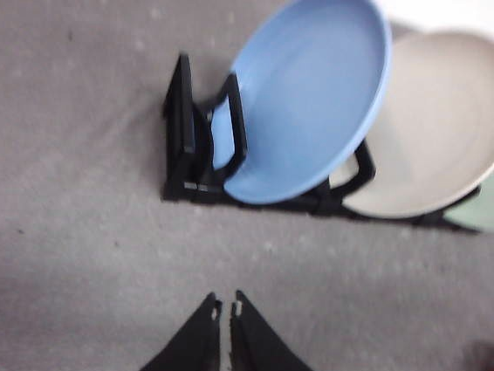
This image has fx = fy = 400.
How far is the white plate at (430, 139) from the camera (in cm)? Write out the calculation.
Physical size ≈ 18.7 cm
Opposite edges: (409, 216), (466, 33)
Size in pixels = √((466 - 409)² + (216 - 33)²) = 192 px
Distance = focal length · physical size / size in pixels = 400 · 18.7 / 192 = 39.0 cm
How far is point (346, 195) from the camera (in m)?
0.415
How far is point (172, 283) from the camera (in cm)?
33.9
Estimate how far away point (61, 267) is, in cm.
31.3
